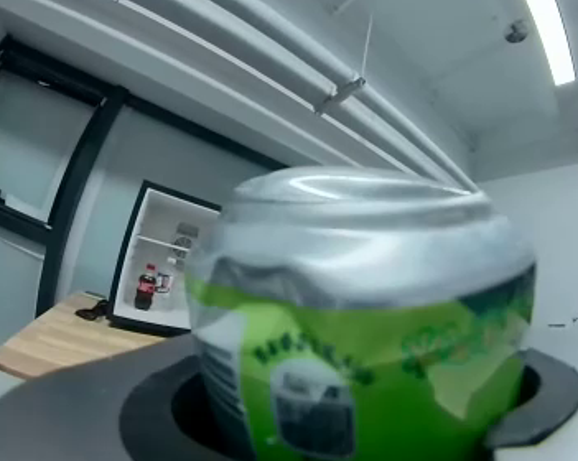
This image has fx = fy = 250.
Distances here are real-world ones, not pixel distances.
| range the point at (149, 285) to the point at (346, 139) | 1.40 m |
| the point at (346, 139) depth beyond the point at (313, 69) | 0.45 m |
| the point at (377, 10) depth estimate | 1.48 m |
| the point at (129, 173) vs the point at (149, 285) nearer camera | the point at (149, 285) |
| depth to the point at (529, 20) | 0.95 m |
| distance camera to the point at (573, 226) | 1.45 m |
